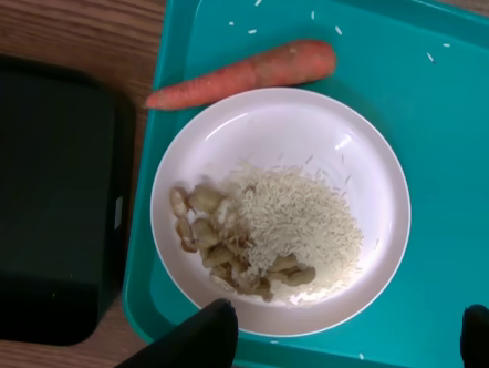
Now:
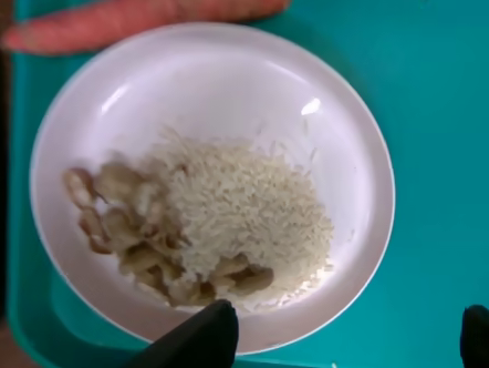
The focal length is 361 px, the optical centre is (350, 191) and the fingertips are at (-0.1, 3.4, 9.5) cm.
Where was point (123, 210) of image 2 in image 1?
[206, 219]
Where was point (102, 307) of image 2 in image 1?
[188, 292]
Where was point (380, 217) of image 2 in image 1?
[398, 229]
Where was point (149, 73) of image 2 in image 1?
[233, 121]
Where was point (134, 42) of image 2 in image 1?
[225, 100]
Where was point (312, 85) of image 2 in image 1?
[347, 128]
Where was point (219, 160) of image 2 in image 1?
[278, 183]
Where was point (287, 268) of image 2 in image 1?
[325, 268]
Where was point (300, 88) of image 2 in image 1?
[338, 130]
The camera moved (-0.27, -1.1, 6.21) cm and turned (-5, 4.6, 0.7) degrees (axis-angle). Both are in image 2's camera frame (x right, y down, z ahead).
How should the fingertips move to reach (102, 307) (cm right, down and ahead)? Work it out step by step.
In image 1: (188, 292)
Lens distortion: small
Without the rotation = (188, 292) rotated by (5, -4.6, -0.7) degrees = (157, 264)
Shift in x = 157 - 102 = 55 px
Pixels from centre = 157 - 350 = -193 px
Depth = (focal length * move right - pixels from centre * move ahead) / shift = (361 * (-0.27) - (-193) * 6.21) / 55 = (-97.47 - (-1198.53)) / 55 = 1101.06 / 55 = 20.0 cm
Right of the camera ≈ -14.0 cm
Down from the camera ≈ 6.5 cm
Offset = (right, down, depth) - fingertips = (-14.0, 6.5, 20.0) - (-0.1, 3.4, 9.5) = (-13.9, 3.1, 10.5) cm
Would closing now pinch that exact spot? no
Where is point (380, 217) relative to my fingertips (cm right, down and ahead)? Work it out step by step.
In image 1: (398, 229)
Lens distortion: small
Without the rotation = (398, 229) rotated by (5, -4.6, -0.7) degrees = (369, 197)
Shift in y = 197 - 217 = -20 px
Pixels from centre = 197 - 191 = 6 px
Depth = (focal length * move down - pixels from centre * move ahead) / shift = (361 * (-1.1) - 6 * 6.21) / (-20) = (-397.1 - 37.26) / (-20) = -434.36 / (-20) = 21.7 cm
Right of the camera = (x - centre x) * depth / focal length = (380 - 350) * 21.7 / 361 = 1.8 cm
Down from the camera = (y - centre y) * depth / focal length = (217 - 191) * 21.7 / 361 = 1.6 cm
Offset = (right, down, depth) - fingertips = (1.8, 1.6, 21.7) - (-0.1, 3.4, 9.5) = (1.9, -1.8, 12.2) cm
Would closing now pinch that exact spot? no
